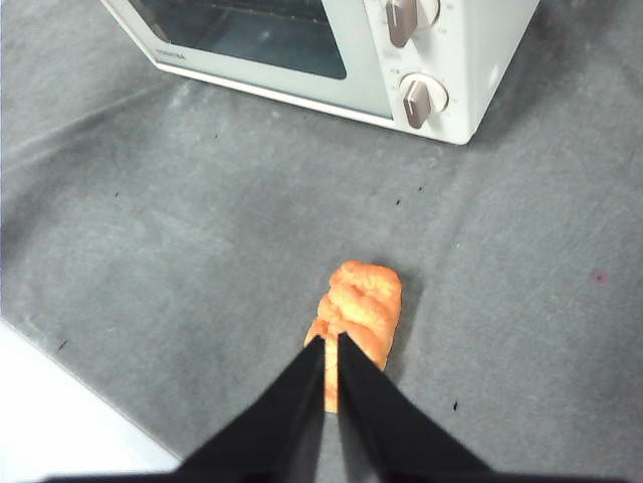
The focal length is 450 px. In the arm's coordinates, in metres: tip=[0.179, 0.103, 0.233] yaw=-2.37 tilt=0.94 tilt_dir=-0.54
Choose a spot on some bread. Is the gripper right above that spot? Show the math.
Bread: pixel (359, 311)
Where the gripper would land: (432, 442)
Error right in the picture ≈ -0.038 m
Error up in the picture ≈ 0.080 m
Picture right, in the arm's axes = (cos(yaw), sin(yaw)) = (cos(-2.37), sin(-2.37)) = (-0.717, -0.697)
Picture up, in the arm's axes = (-sin(yaw), cos(yaw)) = (0.697, -0.717)
Move = error right × picture right + error up × picture up = -0.038 × (-0.717, -0.697) + 0.080 × (0.697, -0.717) = (0.083, -0.031) m
Goal = tip + move = (0.179, 0.103) + (0.083, -0.031) = (0.262, 0.072) m
Length of the move = √(0.083² + (-0.031)²) = 0.089 m
Lined up (within 0.02 m)? 0.089 ≥ 0.02, so no
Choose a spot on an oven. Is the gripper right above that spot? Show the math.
Oven: pixel (403, 59)
Where the gripper would land: (432, 442)
Error right in the picture ≈ 0.019 m (measured in the arm's xy plane; from this camera angle, the point appears left of the landing spot)
Error up in the picture ≈ 0.212 m
Picture right, in the arm's axes = (cos(yaw), sin(yaw)) = (cos(-2.37), sin(-2.37)) = (-0.717, -0.697)
Picture up, in the arm's axes = (-sin(yaw), cos(yaw)) = (0.697, -0.717)
Move = error right × picture right + error up × picture up = 0.019 × (-0.717, -0.697) + 0.212 × (0.697, -0.717) = (0.134, -0.165) m
Goal = tip + move = (0.179, 0.103) + (0.134, -0.165) = (0.313, -0.062) m
Length of the move = √(0.134² + (-0.165)²) = 0.213 m
Lined up (within 0.02 m)? 0.213 ≥ 0.02, so no
